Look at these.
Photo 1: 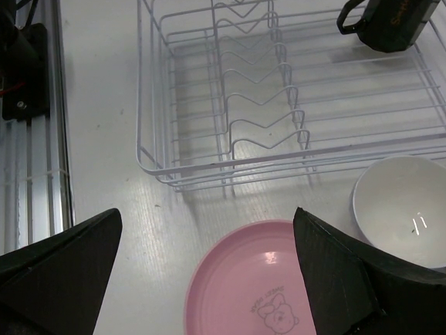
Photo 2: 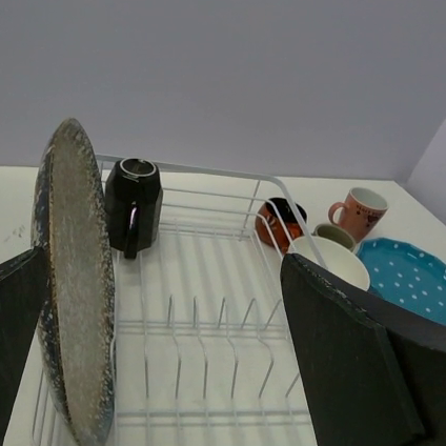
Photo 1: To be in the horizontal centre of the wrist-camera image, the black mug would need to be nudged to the left.
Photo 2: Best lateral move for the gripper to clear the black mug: right.
